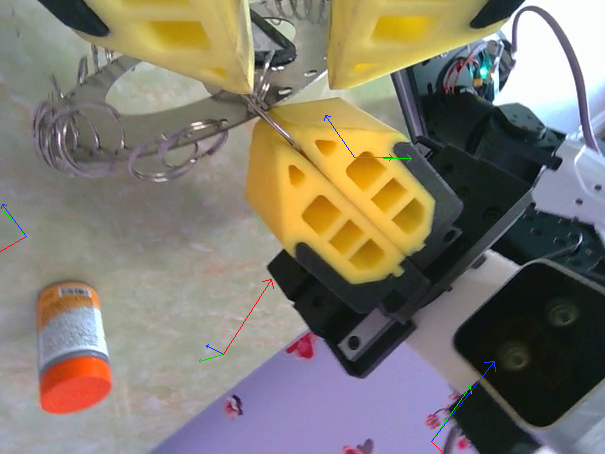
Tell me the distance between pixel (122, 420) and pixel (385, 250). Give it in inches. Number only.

23.3

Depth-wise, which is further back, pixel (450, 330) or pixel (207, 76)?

pixel (450, 330)

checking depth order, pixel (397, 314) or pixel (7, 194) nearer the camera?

pixel (397, 314)

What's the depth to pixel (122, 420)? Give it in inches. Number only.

22.1

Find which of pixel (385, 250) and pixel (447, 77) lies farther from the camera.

pixel (447, 77)

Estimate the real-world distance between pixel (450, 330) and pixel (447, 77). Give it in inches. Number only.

14.0

